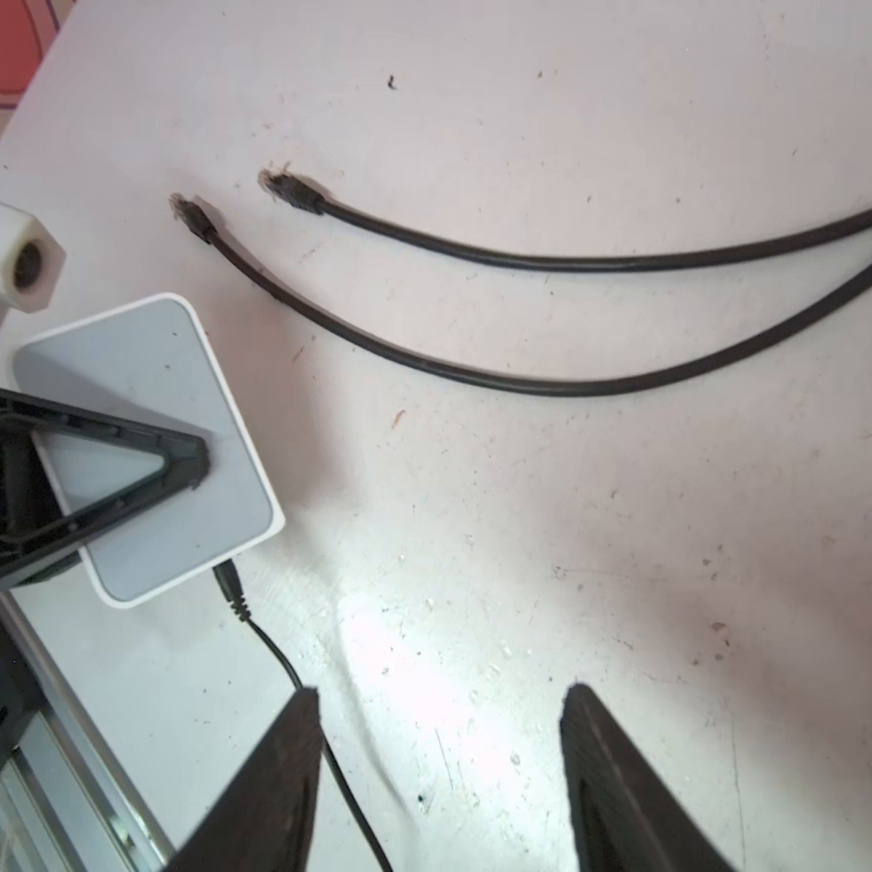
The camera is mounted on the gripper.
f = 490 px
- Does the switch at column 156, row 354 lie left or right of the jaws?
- left
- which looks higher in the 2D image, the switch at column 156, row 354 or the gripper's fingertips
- the switch at column 156, row 354
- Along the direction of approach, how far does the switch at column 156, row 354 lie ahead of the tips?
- 12.9 cm
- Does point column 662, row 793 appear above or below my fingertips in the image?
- below
